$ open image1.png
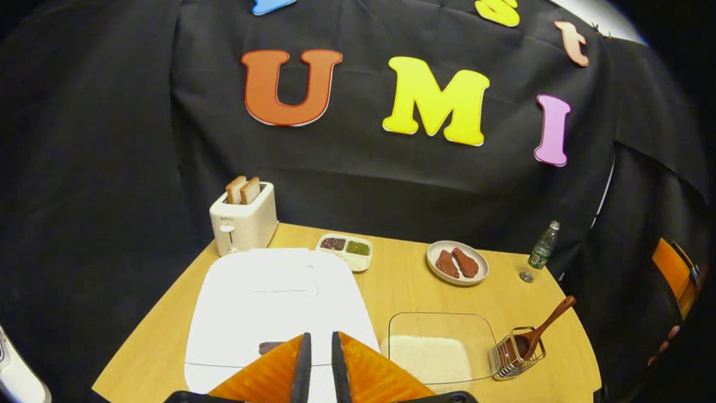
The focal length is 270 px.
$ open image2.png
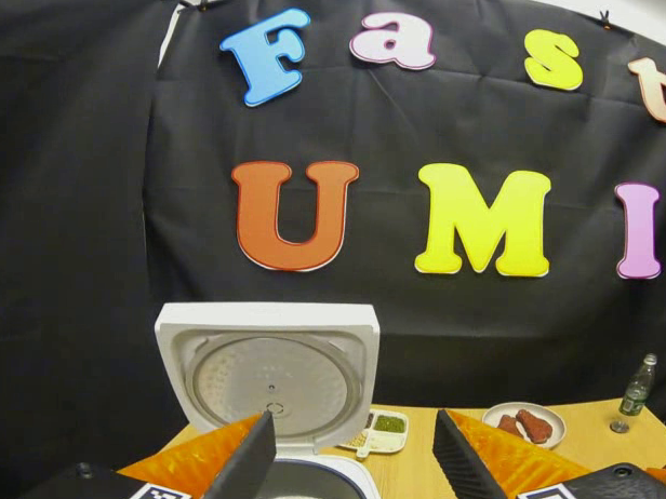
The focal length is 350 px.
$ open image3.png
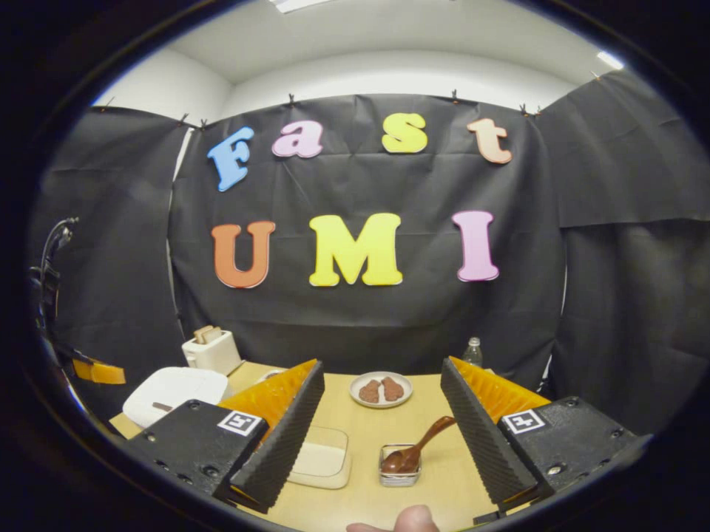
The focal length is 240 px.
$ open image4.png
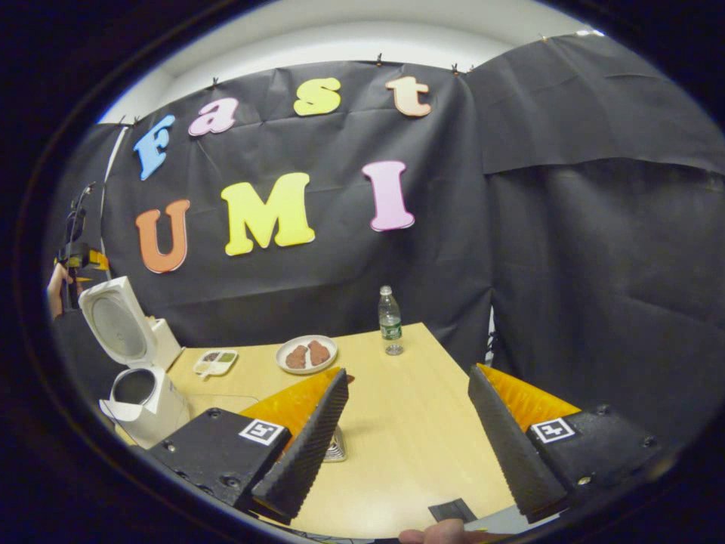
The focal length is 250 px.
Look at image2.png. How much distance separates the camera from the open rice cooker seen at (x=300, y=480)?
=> 14.5 in.
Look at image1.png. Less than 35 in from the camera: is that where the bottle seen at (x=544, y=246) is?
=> Yes.
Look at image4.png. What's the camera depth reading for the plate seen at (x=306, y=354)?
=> 27.5 in.
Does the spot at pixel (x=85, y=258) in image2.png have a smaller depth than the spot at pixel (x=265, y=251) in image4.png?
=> Yes.
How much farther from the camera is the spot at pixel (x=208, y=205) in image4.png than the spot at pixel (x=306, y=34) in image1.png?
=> 6.2 in.
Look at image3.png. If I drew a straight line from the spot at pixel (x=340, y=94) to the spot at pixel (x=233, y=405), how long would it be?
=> 55.5 in.
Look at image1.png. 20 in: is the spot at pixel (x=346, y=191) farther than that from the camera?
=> Yes.
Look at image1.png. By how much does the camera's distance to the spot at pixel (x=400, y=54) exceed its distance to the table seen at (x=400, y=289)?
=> 4.1 in.
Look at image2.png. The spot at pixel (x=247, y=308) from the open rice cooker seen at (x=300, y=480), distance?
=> 11.5 in.
